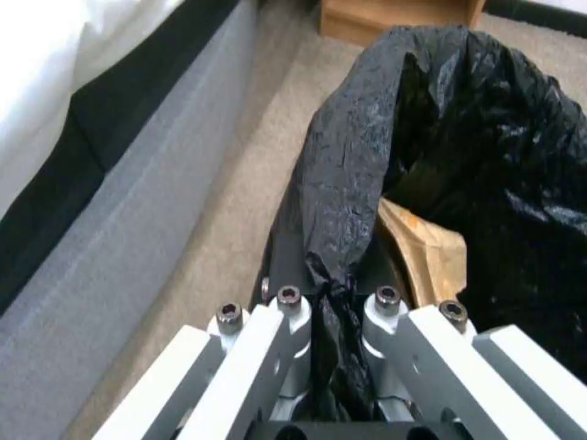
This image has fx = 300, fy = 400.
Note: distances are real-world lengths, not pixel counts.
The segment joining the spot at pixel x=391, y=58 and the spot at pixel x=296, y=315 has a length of 9 cm.
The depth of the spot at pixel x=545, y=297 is 20 cm.
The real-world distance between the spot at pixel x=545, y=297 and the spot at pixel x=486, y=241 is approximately 5 cm.
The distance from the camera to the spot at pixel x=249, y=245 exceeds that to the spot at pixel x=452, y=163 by 38 cm.
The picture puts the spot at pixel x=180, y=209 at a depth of 52 cm.
